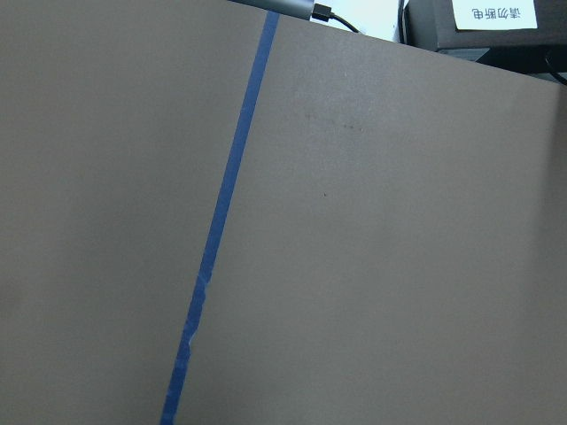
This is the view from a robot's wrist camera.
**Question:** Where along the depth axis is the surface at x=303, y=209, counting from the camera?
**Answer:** 0.322 m

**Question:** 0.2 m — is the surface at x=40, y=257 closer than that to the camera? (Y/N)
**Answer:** N

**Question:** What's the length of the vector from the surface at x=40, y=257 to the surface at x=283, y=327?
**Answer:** 0.190 m

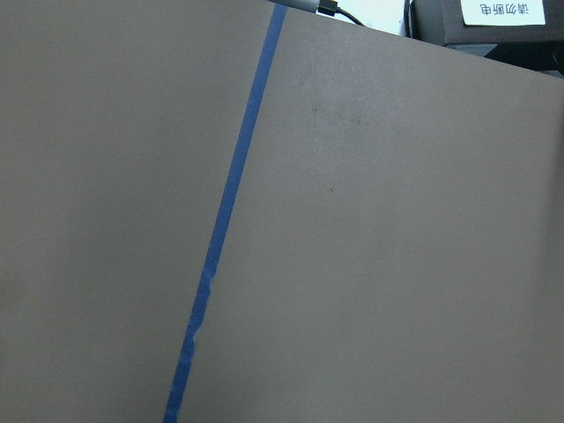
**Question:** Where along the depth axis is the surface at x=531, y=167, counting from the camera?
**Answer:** 0.333 m

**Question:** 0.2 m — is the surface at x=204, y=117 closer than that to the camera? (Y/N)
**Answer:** N

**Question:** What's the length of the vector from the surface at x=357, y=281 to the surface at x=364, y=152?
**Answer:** 0.101 m

